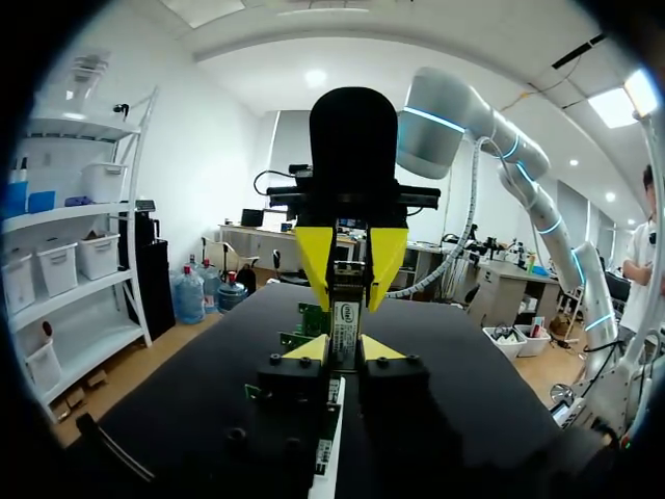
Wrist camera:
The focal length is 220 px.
How far back from the lens is the optical module @ (345,318) (meters)? Just the number. Answer: 0.11
Which is closest to the camera between pixel (253,220) and pixel (183,240)? Answer: pixel (183,240)
Along the viewing direction, how far away is pixel (164,338) (meters)? Just the number. Answer: 1.16
How far back from the lens is pixel (349,244) (meters)? Just the number. Answer: 2.42
Now find how far pixel (349,244) is from the optical module @ (345,318). In meters, please. Just the number. Answer: 2.32
Between pixel (451,279) and pixel (451,212), what's closest to the camera? Answer: pixel (451,279)
